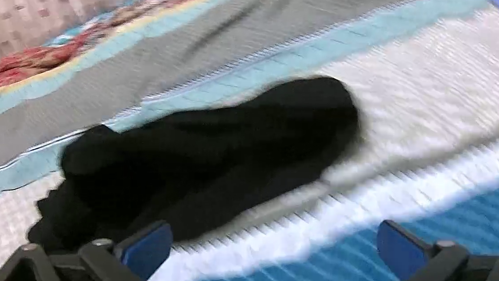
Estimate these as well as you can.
Set the gripper width for the pants: how wide is it? Use millimetres. Tell me briefly.

122 mm

From this vantage point, how far off is the pants? Use millimetres. Tell me briefly.

Around 307 mm.

